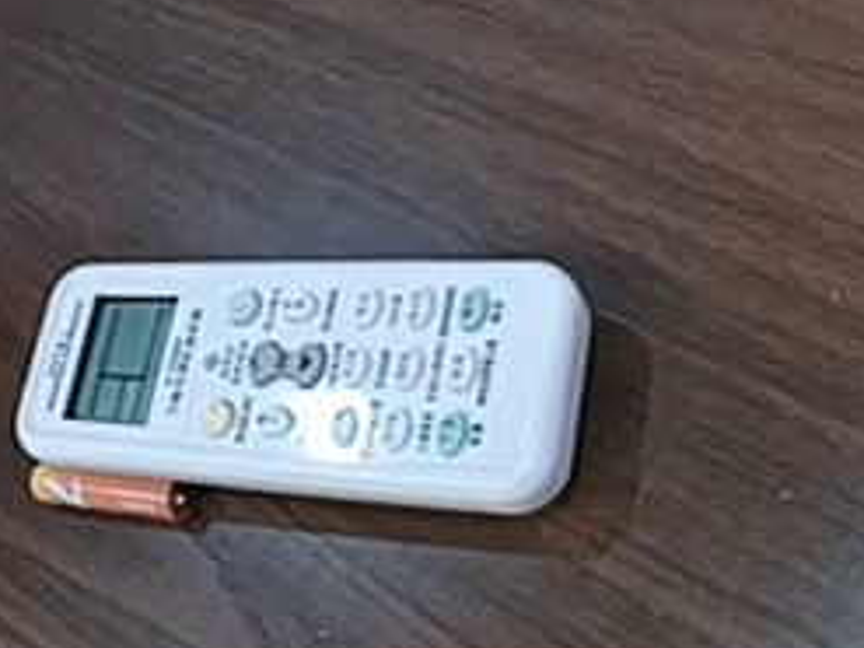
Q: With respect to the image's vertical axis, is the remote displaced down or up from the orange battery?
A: Up.
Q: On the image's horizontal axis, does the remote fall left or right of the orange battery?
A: Right.
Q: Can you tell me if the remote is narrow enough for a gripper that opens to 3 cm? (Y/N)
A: N.
